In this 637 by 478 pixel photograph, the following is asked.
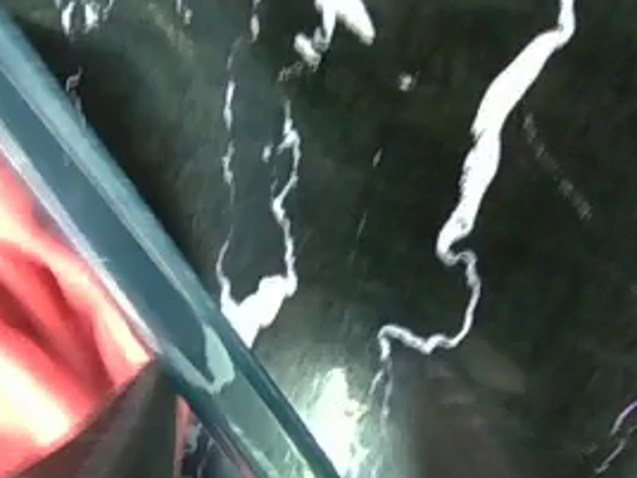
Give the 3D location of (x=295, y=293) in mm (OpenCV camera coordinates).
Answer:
(-5, 12, 196)

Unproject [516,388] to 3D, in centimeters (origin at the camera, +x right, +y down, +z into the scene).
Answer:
(4.1, 3.1, 19.4)

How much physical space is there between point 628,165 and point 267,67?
7.4cm

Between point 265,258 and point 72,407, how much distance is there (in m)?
0.050

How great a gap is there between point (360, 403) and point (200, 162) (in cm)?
6.1

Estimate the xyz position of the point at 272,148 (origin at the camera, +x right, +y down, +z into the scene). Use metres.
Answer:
(-0.010, -0.018, 0.191)

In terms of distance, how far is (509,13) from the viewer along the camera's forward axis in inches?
7.08

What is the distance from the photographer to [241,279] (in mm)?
197

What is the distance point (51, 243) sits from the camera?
0.185 m

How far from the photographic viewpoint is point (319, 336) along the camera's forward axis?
197 millimetres

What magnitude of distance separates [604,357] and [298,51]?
0.088m

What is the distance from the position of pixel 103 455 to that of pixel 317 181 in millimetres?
99

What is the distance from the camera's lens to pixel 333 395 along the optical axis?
0.199m

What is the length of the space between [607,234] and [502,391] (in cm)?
3.9

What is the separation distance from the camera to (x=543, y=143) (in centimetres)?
18.4

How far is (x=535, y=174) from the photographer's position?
7.28 inches

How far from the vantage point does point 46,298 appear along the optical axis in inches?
7.50

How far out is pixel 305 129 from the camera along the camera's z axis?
0.189 metres
